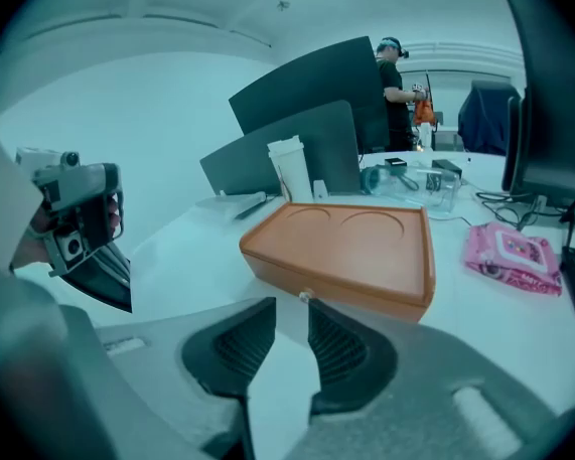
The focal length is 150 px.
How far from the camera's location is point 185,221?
28.10 inches

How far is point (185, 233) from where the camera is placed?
57.9cm

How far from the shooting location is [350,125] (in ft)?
0.980

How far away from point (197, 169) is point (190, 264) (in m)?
0.768

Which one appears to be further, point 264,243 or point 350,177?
point 350,177

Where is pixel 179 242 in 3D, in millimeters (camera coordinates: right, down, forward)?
(-420, 51, 527)

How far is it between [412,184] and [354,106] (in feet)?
1.081

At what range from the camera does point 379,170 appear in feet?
1.192

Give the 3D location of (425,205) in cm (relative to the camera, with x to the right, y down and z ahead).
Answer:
(31.6, -5.2, 27.1)

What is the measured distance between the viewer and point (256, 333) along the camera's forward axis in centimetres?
8.4

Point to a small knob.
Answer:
[305, 294]

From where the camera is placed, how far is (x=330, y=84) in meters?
0.366

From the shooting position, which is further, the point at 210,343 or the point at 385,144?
the point at 385,144

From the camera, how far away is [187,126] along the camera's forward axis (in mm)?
740

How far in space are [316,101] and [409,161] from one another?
48.1 cm

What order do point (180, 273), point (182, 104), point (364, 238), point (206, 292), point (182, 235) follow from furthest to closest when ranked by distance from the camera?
point (182, 104)
point (182, 235)
point (180, 273)
point (206, 292)
point (364, 238)

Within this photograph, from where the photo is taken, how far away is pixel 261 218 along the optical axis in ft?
1.555

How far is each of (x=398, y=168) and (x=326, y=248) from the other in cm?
32.3
